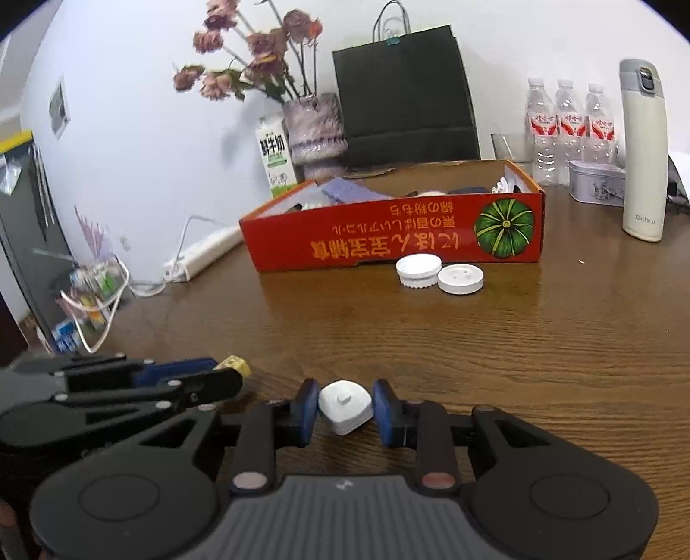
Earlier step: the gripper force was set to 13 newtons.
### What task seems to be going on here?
The gripper seems to be picking up or placing a small white round cap.

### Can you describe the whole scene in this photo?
A black gripper with blue tips reaches over a brown wooden table toward a small white round object. Behind it are two more white round pieces, an open red box, a black paper bag, and a vase of dried-looking flowers. Clear bottles and a pale flask stand on the right, against a white wall.

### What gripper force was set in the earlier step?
It was set to 13 newtons.

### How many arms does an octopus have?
Eight arms.

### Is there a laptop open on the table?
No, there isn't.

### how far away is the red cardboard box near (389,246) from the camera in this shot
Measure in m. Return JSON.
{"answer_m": 0.310}

